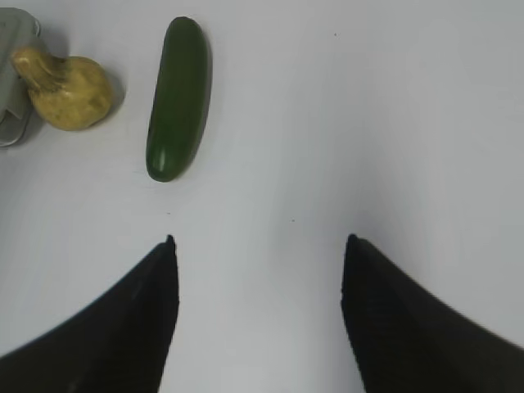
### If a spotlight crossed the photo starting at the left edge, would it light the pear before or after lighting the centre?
before

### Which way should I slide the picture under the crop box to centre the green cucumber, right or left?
right

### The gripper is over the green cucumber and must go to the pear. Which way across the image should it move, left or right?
left

